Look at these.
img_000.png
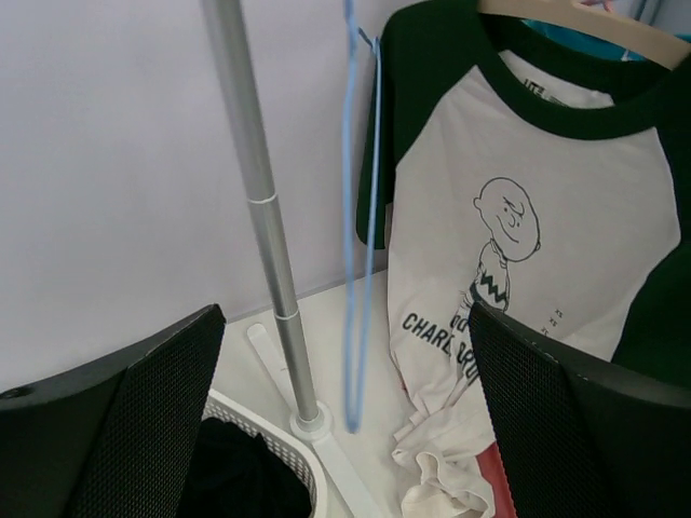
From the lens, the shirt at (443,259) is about 58.6 centimetres away.
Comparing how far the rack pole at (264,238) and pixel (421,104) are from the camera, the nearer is the rack pole at (264,238).
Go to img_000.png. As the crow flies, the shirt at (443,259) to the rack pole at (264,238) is 33.7 centimetres.
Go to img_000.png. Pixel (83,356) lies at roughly 63.3 centimetres from the camera.
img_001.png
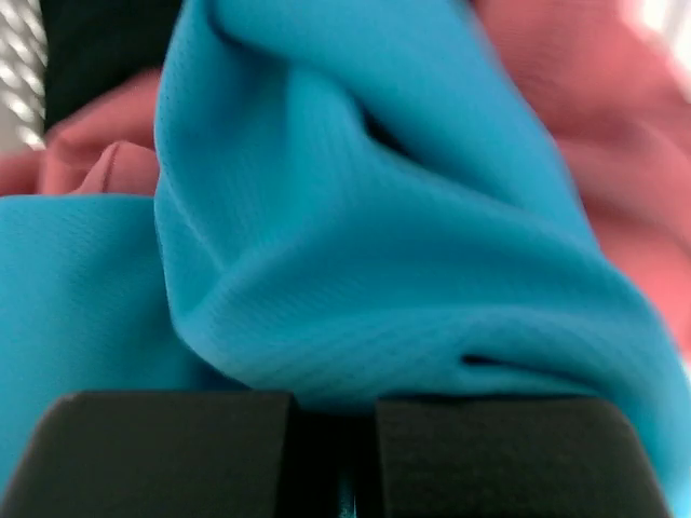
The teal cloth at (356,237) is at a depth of 6.7 centimetres.
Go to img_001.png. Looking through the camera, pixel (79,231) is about 9.3 centimetres away.
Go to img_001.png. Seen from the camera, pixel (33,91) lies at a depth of 14.4 centimetres.
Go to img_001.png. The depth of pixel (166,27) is 13.0 centimetres.
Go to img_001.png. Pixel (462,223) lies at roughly 6.6 centimetres from the camera.
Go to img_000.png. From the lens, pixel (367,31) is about 48.6 centimetres away.
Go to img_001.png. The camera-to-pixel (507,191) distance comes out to 7.1 centimetres.
